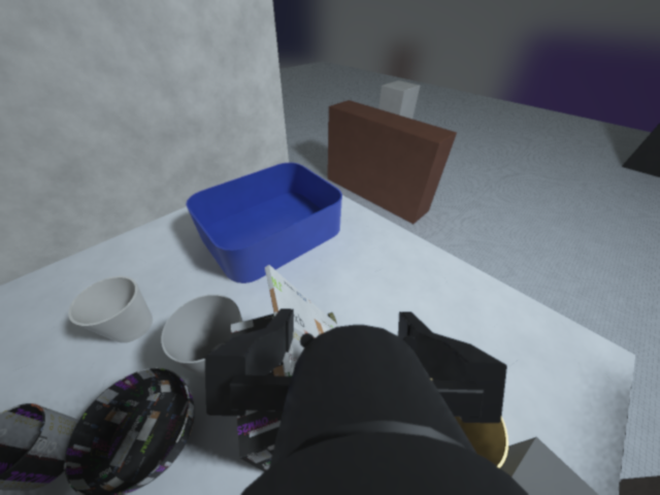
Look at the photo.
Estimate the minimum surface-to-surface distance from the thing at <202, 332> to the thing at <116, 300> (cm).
about 9 cm
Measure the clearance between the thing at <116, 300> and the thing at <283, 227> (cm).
about 12 cm
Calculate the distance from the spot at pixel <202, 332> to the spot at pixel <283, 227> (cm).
about 29 cm
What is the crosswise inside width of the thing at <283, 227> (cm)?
about 21 cm
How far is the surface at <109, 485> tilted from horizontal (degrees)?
about 68 degrees
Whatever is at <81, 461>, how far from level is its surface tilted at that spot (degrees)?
about 79 degrees
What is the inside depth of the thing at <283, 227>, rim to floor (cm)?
about 9 cm
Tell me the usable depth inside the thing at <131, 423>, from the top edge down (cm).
about 5 cm
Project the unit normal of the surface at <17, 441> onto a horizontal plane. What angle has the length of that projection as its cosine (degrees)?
about 1 degree
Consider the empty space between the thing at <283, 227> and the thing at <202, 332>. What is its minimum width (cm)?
about 10 cm
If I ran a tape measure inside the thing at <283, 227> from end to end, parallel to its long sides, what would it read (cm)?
about 27 cm
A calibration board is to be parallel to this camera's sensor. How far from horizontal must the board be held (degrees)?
about 45 degrees
